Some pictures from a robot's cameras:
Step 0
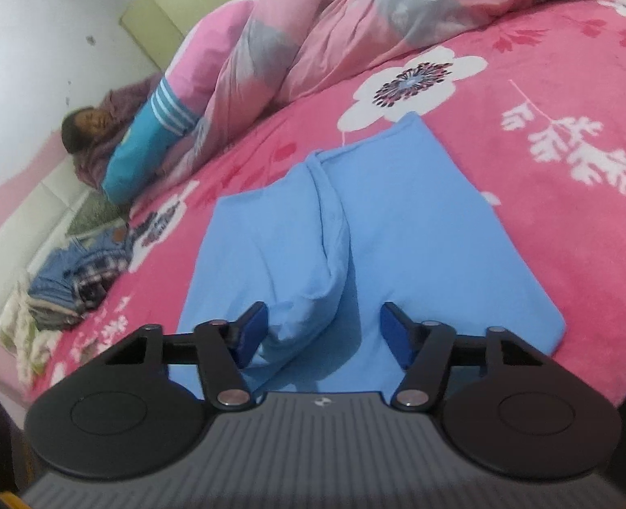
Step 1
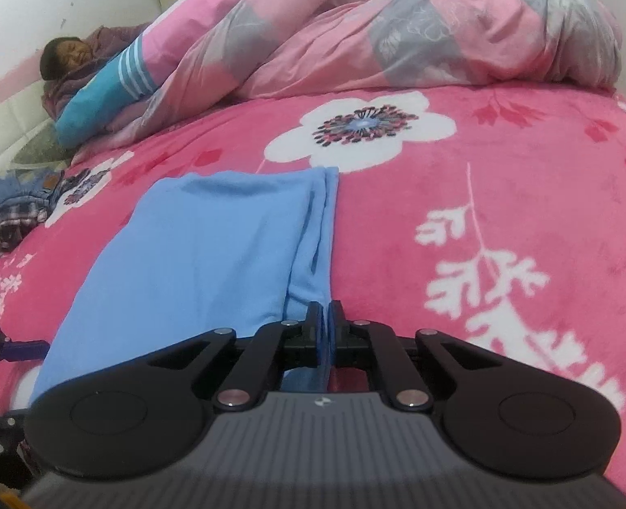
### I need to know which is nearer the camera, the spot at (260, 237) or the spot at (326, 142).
the spot at (260, 237)

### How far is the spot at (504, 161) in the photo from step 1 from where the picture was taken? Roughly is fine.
24 centimetres

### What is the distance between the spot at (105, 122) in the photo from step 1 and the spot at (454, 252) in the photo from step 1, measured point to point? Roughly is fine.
88 centimetres

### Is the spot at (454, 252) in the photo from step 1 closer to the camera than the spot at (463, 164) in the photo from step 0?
yes

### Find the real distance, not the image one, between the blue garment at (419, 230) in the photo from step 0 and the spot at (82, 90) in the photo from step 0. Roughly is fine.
198 centimetres

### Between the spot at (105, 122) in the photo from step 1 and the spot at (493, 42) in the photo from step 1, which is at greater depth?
the spot at (105, 122) in the photo from step 1

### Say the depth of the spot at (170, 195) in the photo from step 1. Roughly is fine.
28 centimetres

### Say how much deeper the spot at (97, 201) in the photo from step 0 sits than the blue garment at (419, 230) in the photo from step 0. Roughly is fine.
72 centimetres

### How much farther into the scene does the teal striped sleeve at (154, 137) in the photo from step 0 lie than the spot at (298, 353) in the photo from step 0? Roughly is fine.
53 centimetres

